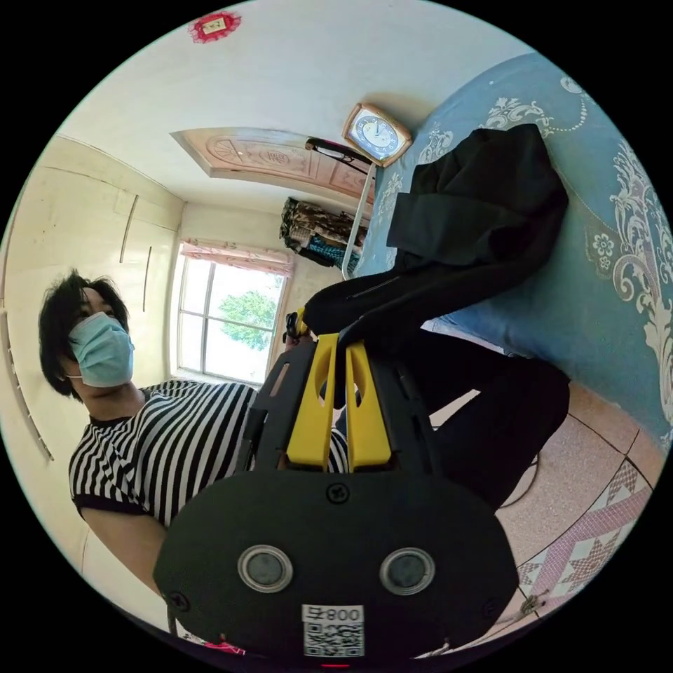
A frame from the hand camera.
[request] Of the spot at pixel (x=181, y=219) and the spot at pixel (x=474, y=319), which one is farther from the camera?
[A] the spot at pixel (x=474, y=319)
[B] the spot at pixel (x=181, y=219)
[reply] B
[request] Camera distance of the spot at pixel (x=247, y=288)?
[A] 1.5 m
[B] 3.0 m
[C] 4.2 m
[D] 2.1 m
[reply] B
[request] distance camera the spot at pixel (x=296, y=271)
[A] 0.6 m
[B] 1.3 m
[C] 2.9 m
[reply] C
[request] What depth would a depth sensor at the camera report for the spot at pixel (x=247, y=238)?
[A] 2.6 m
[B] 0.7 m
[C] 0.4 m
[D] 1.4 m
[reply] A
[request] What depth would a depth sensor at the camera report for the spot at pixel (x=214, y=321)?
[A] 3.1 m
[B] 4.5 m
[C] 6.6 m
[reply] A
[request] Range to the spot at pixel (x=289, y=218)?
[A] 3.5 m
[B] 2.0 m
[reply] B
